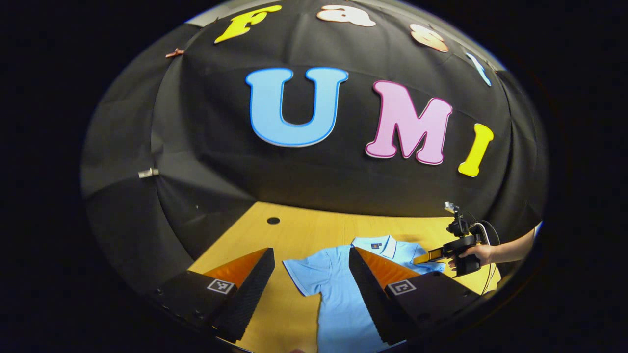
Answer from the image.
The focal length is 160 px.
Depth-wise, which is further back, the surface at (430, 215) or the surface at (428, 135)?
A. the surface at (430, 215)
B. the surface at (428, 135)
A
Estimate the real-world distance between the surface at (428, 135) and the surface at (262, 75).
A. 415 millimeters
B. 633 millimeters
B
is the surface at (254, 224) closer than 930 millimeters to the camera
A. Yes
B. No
A
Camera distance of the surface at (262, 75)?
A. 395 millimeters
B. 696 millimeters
A
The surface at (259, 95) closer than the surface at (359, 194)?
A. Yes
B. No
A
